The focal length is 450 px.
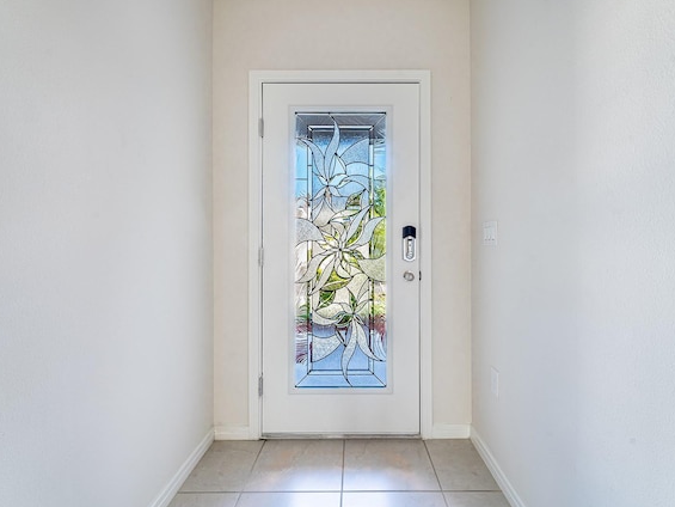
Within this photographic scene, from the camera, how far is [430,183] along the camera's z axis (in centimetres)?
251

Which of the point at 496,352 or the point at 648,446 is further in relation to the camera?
the point at 496,352

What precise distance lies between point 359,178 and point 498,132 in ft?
2.60

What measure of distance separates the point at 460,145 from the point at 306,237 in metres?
1.01

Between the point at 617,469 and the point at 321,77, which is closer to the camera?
the point at 617,469

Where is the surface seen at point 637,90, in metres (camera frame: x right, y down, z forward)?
(0.71, -0.39, 1.05)

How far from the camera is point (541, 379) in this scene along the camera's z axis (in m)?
1.60

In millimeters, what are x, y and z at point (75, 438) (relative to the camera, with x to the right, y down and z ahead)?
(-746, 525, 1297)

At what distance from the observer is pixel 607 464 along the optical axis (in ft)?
3.94

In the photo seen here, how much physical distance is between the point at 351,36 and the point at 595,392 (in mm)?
2129

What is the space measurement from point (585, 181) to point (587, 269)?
0.83ft

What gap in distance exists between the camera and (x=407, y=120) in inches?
98.7

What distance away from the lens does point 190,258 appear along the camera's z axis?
2.18m

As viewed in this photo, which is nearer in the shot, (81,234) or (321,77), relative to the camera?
(81,234)

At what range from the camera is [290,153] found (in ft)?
8.30

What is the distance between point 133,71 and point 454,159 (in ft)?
5.50

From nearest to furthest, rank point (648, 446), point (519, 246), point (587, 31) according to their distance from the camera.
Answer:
point (648, 446), point (587, 31), point (519, 246)

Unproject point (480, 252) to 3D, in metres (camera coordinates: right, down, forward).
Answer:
(0.74, 0.00, 2.33)

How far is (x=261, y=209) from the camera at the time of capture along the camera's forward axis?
2528 millimetres

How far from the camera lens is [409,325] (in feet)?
8.32

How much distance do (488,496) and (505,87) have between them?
5.82 feet

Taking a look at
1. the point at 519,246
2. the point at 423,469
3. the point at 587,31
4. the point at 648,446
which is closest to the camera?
the point at 648,446

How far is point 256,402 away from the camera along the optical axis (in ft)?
8.35
